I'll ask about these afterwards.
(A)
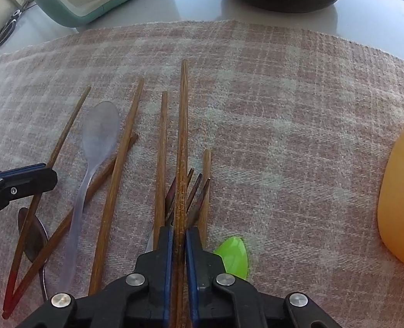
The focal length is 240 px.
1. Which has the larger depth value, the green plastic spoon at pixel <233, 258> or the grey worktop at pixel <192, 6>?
grey worktop
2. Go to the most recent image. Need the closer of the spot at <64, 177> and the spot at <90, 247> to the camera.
spot at <90, 247>
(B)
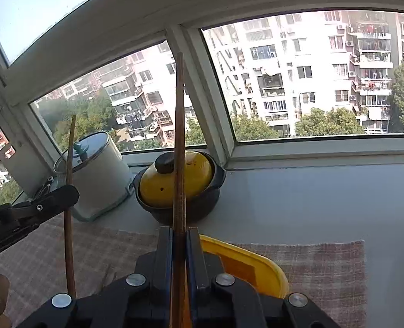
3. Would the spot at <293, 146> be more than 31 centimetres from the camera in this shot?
Yes
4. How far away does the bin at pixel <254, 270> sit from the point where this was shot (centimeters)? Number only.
22.7
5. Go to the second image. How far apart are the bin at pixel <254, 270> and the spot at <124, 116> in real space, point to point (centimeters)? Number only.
54.3
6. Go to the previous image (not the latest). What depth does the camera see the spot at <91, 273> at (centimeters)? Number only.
13.9
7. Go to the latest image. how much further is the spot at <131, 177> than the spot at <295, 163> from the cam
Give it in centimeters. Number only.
10.3
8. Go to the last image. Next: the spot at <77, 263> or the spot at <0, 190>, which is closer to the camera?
spot at <77, 263>
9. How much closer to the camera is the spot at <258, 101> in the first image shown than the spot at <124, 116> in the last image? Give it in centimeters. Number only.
46.8
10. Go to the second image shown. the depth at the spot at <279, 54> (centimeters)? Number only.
41.2
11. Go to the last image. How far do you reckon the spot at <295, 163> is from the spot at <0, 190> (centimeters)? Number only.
99.3
